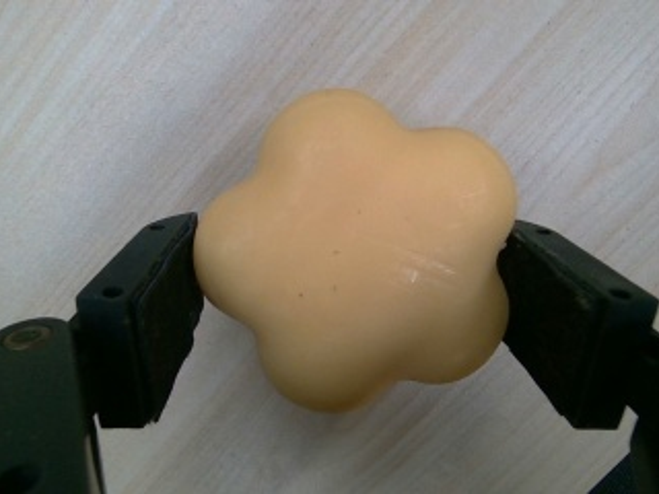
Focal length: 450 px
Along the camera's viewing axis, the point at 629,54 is 4.9 in out.
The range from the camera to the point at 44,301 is 5.0 in.
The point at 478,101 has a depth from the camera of 4.9 in.
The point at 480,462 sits 5.3 in from the camera.
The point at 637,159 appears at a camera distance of 5.0 in.
